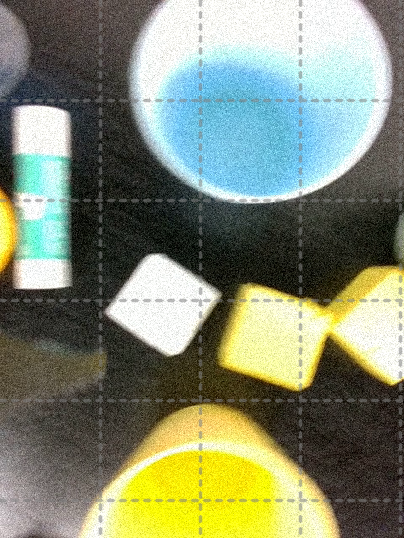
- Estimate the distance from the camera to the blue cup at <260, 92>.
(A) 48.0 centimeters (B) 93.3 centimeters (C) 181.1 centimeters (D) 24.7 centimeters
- D
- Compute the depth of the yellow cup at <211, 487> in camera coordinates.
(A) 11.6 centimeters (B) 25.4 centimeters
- B
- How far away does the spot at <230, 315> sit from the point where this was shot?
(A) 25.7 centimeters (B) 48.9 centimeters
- A
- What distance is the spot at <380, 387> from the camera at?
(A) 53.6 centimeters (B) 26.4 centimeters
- B
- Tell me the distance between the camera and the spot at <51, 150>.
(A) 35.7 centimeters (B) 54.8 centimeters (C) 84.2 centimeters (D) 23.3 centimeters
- D
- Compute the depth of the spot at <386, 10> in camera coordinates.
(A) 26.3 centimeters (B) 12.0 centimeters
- A
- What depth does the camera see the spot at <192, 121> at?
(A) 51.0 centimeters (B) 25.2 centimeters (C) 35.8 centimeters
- B
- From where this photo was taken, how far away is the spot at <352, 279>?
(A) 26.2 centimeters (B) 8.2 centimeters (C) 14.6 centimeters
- A
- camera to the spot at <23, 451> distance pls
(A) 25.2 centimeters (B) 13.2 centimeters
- A
